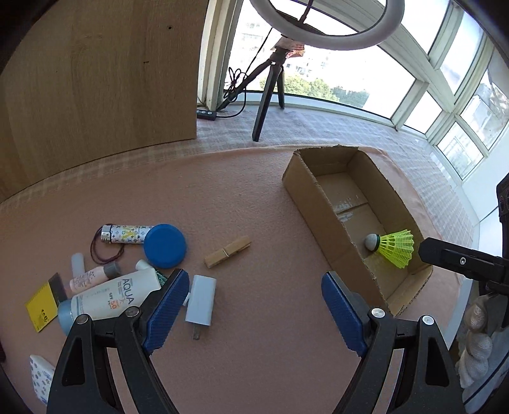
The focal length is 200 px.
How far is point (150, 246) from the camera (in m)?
0.188
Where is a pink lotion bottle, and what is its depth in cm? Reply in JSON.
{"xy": [96, 276], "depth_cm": 15.5}
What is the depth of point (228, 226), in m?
0.247
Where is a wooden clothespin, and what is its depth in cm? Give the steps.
Location: (242, 242)
Edge pixels: (205, 263), (250, 239)
Apparent span = √((250 - 205)² + (263 - 239)²) = 51 px
Real span ≈ 5.9 cm
Distance from the camera = focal length × real span / apparent span = 200 × 5.9 / 51 = 23.1 cm
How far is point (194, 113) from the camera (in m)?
0.288
